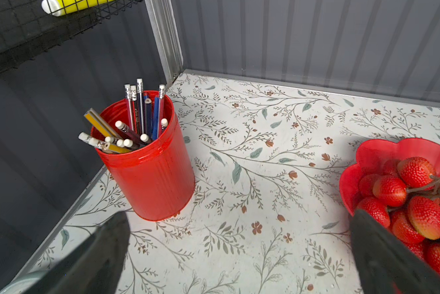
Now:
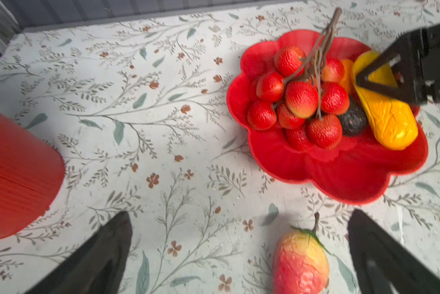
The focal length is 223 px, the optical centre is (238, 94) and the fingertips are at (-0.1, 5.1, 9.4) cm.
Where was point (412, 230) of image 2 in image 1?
out of view
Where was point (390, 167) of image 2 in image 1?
out of view
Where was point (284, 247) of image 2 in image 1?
out of view
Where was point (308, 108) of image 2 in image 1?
[435, 231]
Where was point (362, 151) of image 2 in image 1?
out of view
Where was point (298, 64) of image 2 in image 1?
[428, 180]
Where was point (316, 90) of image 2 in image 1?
out of view
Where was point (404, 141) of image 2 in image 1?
out of view
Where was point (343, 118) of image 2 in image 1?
out of view
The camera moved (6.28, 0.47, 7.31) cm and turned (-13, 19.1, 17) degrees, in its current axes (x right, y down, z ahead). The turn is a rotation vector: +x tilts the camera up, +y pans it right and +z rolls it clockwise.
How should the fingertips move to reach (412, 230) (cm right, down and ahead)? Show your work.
Match in image 1: out of view, so can't triangulate
Depth by eye ≈ 25.2 cm
Right of the camera ≈ 19.6 cm
Down from the camera ≈ 14.3 cm
Offset = (right, down, depth) - fingertips = (19.6, 14.3, 25.2) - (-0.1, 5.1, 9.4) = (19.7, 9.2, 15.8) cm
Between the fingers? no
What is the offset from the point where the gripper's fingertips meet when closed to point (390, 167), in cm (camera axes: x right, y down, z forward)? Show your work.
Match in image 1: out of view, so can't triangulate
Depth by eye ≈ 25.5 cm
Right of the camera ≈ 17.4 cm
Down from the camera ≈ 7.7 cm
Offset = (right, down, depth) - fingertips = (17.4, 7.7, 25.5) - (-0.1, 5.1, 9.4) = (17.5, 2.6, 16.1) cm
Between the fingers? no
